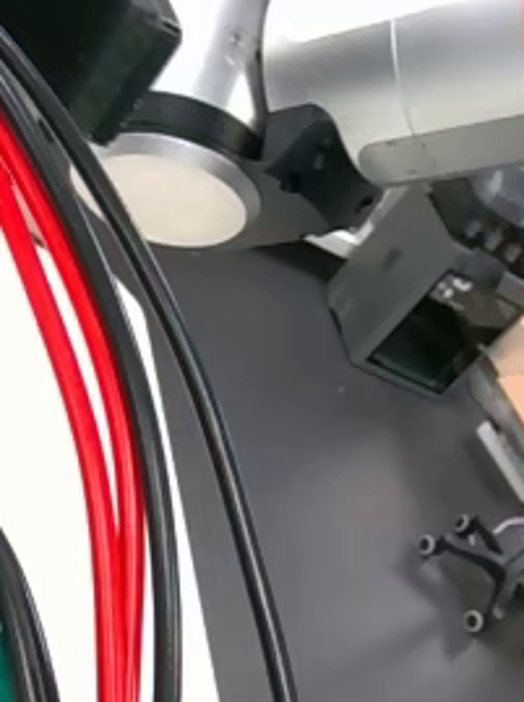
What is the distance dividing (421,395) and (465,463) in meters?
0.28

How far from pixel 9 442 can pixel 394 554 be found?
75.50 inches

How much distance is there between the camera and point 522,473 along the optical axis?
3.28m

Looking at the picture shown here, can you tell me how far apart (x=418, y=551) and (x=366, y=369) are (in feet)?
2.38

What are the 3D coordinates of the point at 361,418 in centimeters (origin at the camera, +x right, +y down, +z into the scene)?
(28.4, 20.3, 299.6)

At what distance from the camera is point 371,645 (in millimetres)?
2236

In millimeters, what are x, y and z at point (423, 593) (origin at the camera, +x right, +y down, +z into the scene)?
(404, 607, 2527)

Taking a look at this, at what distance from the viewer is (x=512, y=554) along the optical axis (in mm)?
2898

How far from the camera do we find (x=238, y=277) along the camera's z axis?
3166 millimetres

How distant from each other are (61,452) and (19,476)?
5.7 cm

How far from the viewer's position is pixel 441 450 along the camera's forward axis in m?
3.20

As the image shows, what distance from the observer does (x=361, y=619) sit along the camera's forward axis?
2.28 m

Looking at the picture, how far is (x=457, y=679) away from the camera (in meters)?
2.36

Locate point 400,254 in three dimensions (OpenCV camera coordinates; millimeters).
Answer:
(399, -270, 3110)

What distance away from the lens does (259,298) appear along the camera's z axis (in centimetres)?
315.1

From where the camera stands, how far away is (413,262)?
3.06 m
